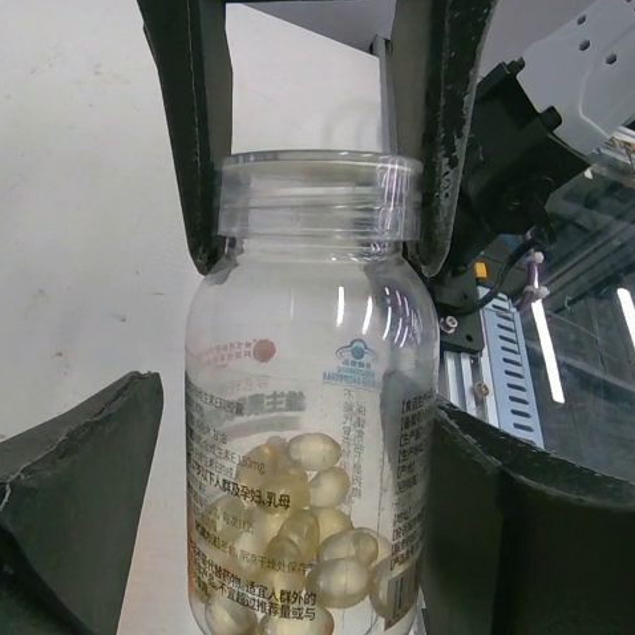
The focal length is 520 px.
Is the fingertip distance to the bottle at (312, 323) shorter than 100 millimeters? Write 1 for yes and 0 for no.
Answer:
1
